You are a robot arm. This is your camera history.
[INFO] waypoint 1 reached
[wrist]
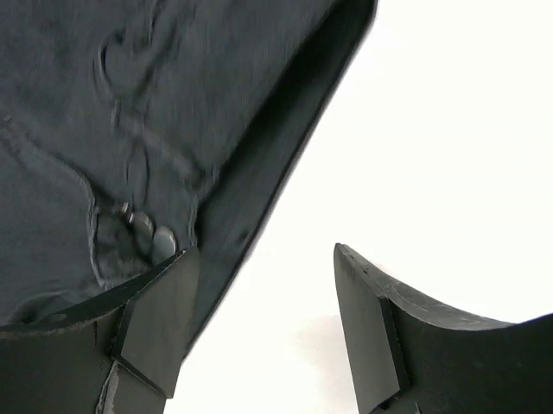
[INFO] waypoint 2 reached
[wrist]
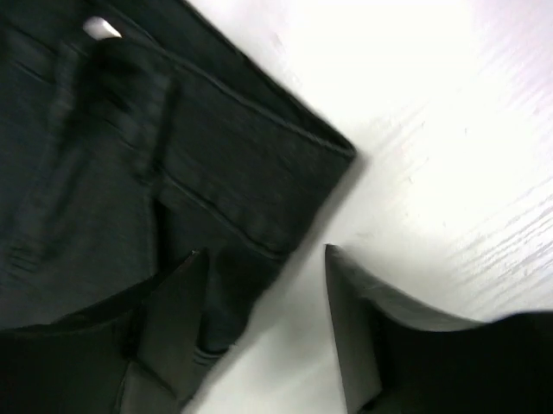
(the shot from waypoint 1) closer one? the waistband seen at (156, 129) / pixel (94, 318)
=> Pixel (94, 318)
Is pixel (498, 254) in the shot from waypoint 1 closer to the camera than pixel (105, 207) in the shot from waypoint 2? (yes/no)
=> Yes
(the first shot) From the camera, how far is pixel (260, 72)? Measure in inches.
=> 6.9 in
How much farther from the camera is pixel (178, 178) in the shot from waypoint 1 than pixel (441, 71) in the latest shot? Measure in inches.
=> 2.8 in
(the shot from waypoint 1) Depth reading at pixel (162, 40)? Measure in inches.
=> 7.7 in
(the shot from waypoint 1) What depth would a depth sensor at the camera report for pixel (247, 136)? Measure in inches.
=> 7.3 in
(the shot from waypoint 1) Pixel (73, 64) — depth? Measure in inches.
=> 8.7 in
